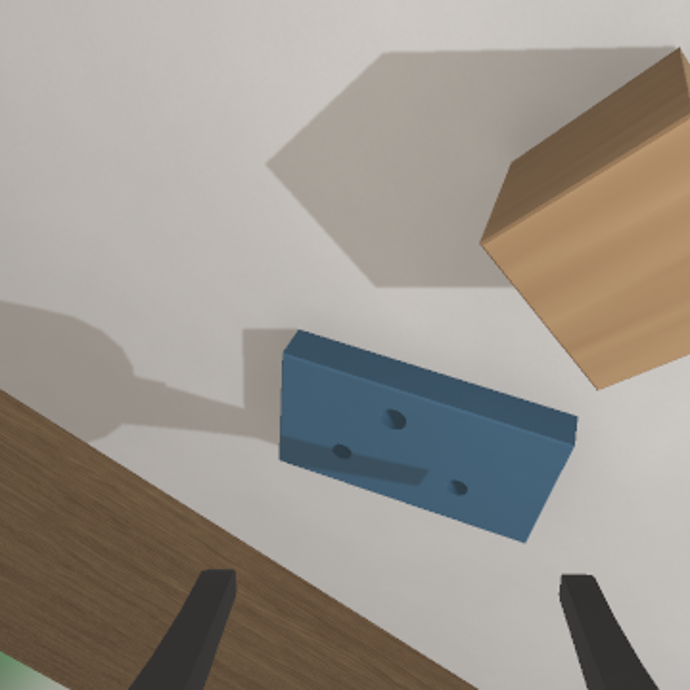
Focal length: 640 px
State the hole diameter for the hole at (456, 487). ~0.6 centimeters.
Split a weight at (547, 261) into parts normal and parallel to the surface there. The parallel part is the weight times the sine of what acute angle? ~0 degrees.
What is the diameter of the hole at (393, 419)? ~0.7 centimeters.
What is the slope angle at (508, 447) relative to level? ~0 degrees.
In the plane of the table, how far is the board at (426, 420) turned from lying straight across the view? ~5 degrees.
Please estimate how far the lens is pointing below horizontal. ~46 degrees.
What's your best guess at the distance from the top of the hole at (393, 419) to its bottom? ~0.4 centimeters.
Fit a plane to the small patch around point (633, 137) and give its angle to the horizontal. ~89 degrees.
